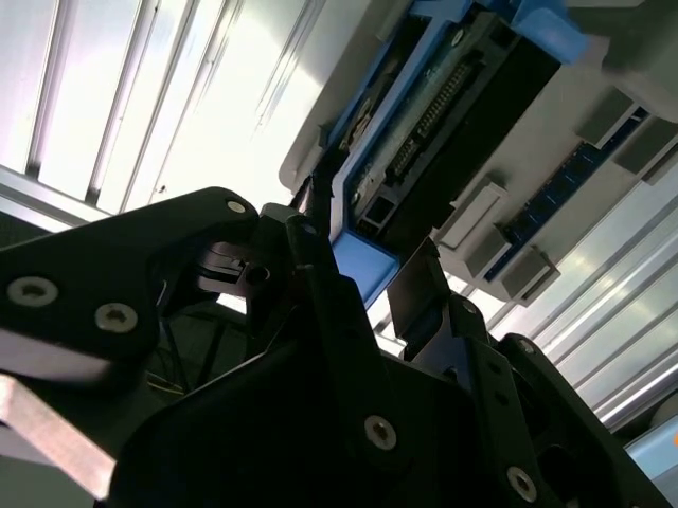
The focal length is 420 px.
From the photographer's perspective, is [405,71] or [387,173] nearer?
[387,173]

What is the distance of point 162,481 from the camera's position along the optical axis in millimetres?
54

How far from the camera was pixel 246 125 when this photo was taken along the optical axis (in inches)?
10.54

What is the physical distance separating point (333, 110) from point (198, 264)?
0.597ft

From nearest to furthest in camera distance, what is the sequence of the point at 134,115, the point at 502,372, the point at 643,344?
the point at 502,372
the point at 134,115
the point at 643,344

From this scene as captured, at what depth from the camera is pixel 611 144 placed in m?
0.24

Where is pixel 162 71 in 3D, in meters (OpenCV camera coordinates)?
(-0.105, -0.109, 0.251)

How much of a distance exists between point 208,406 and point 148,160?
10.01 inches

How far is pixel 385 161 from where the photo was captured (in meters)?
0.13

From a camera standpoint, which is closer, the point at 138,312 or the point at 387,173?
the point at 138,312

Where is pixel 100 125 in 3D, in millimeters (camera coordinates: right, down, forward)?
(-152, -82, 268)

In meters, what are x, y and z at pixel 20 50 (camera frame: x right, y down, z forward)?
(-0.186, -0.119, 0.245)

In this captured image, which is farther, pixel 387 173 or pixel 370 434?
pixel 387 173

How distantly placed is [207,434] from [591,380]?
0.43 meters

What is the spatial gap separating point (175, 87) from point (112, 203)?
0.10m

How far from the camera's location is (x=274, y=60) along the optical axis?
248 mm

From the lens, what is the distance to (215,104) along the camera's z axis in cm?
26.1

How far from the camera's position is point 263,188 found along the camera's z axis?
29.0 cm

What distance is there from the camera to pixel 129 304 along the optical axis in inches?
2.66

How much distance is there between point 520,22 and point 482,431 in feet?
0.28

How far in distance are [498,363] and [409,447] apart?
0.130 ft

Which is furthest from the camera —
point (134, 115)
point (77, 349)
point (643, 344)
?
point (643, 344)

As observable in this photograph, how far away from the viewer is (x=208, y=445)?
0.197 feet
